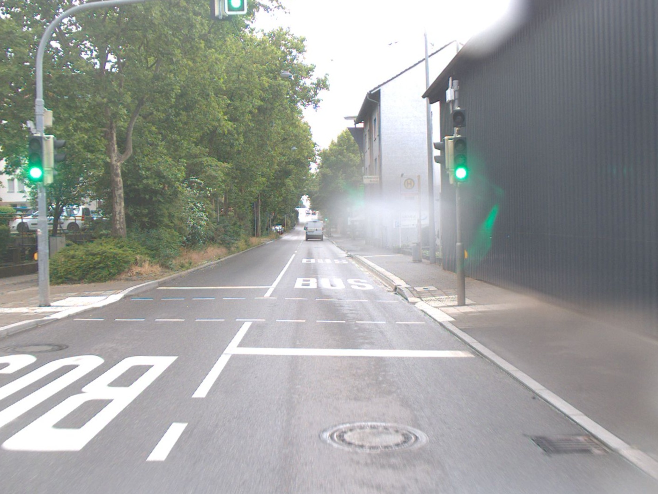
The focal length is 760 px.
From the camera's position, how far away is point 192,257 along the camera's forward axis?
30.6 m

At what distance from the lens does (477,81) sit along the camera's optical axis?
20.0 metres

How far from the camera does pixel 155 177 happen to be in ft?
84.0

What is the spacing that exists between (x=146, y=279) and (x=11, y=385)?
14365 millimetres

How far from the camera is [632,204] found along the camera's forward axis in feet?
34.7

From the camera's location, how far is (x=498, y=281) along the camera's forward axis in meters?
18.5

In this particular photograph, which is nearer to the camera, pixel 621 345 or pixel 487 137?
pixel 621 345

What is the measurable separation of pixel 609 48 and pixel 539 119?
3.50 m

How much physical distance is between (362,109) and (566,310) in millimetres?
45078

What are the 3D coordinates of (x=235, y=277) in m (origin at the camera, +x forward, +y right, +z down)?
(24.80, -3.05, 0.95)

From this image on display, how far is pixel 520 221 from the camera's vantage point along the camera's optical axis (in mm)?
16373

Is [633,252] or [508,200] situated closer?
[633,252]

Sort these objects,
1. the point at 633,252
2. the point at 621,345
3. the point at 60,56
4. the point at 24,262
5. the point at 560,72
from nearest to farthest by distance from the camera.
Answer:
1. the point at 621,345
2. the point at 633,252
3. the point at 560,72
4. the point at 60,56
5. the point at 24,262

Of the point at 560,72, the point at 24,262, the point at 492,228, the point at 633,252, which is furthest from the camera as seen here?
the point at 24,262

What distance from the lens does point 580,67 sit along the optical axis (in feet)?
41.1

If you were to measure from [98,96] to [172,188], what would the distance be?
404 cm

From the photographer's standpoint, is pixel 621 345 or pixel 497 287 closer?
pixel 621 345

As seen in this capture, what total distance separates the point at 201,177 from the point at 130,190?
973 cm

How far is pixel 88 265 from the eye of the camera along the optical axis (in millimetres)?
21223

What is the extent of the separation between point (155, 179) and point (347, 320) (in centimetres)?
1420

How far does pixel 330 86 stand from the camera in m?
47.8

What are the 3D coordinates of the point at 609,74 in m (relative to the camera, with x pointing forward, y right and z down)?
(11.35, 4.24, -2.48)

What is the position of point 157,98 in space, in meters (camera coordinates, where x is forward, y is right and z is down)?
(25.53, -5.83, -4.79)
